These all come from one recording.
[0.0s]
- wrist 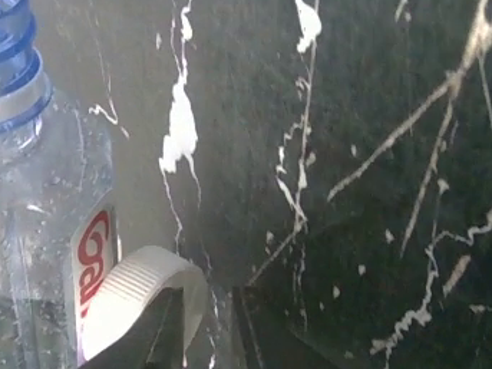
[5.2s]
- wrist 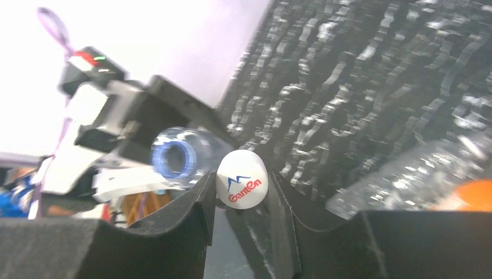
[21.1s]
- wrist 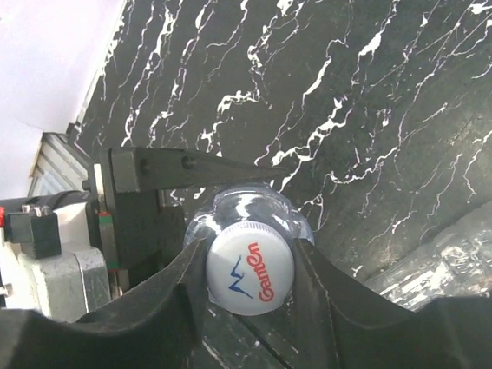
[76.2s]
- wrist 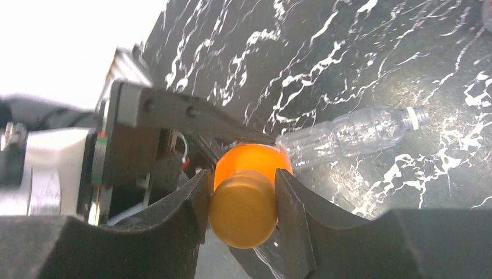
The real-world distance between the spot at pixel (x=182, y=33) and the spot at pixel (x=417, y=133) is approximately 0.482 metres.
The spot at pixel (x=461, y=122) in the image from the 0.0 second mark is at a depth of 0.090 metres.
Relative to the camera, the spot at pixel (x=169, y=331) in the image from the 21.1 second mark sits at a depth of 0.077 metres.
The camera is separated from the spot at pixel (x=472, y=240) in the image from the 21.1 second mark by 0.354 metres.
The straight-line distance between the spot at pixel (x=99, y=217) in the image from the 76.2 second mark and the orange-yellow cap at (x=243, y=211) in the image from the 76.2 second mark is 0.088 metres.
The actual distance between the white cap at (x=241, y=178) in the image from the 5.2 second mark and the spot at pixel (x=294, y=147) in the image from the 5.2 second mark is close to 0.409 metres.
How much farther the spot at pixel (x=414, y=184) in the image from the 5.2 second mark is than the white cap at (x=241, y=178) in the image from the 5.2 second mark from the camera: 0.207 metres.
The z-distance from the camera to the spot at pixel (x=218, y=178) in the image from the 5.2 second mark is 0.137 metres.
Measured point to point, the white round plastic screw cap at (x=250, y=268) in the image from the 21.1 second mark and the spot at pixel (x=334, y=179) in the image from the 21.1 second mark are 0.315 metres apart.
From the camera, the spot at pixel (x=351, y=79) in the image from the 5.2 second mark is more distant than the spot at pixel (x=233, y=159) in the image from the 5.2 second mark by 0.309 metres.
